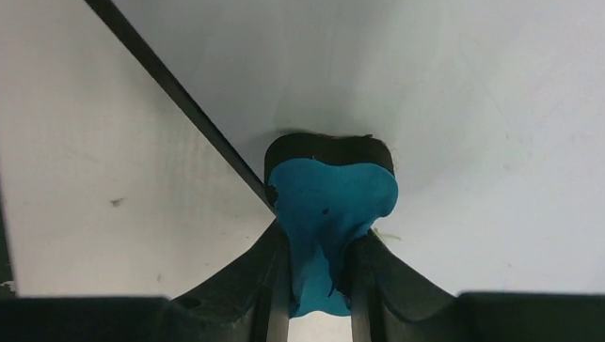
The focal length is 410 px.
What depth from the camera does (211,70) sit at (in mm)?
154

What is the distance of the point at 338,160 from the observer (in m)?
0.114

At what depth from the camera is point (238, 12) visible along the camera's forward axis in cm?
14.5

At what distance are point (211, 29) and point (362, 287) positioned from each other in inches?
4.04

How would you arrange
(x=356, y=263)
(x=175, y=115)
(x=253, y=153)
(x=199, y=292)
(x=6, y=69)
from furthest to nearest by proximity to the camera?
(x=253, y=153)
(x=175, y=115)
(x=6, y=69)
(x=356, y=263)
(x=199, y=292)

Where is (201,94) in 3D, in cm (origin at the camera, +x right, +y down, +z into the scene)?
(-3.8, -2.9, 15.7)

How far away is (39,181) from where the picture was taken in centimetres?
15.6

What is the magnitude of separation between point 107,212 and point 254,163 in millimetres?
63

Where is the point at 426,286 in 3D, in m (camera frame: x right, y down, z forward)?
(0.026, 0.024, 0.083)

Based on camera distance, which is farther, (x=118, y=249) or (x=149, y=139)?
(x=118, y=249)

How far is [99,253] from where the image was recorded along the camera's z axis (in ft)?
0.599

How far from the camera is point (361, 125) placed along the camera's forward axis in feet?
0.628

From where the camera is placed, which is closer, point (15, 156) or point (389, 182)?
point (389, 182)

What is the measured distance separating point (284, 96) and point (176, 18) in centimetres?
5.1

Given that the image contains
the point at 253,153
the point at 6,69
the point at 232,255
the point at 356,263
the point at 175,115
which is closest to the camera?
the point at 356,263

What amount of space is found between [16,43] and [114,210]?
0.234 feet

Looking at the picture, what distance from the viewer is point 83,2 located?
0.128 metres

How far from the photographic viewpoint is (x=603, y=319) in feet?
0.103

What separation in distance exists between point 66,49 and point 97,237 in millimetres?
81

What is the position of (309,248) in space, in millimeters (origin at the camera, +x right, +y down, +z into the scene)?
(2, 23, 122)

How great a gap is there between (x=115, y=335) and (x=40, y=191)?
0.493 ft

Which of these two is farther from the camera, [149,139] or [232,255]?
[232,255]

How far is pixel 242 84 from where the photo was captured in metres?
0.161
